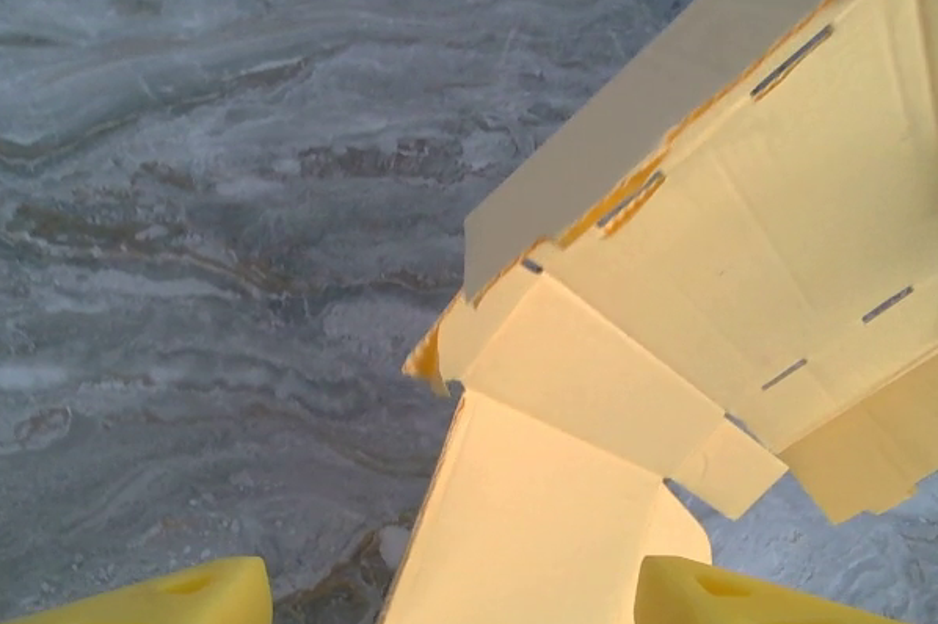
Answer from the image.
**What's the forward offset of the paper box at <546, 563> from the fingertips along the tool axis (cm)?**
9.6 cm

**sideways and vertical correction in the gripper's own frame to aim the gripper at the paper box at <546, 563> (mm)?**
right 34 mm and down 86 mm

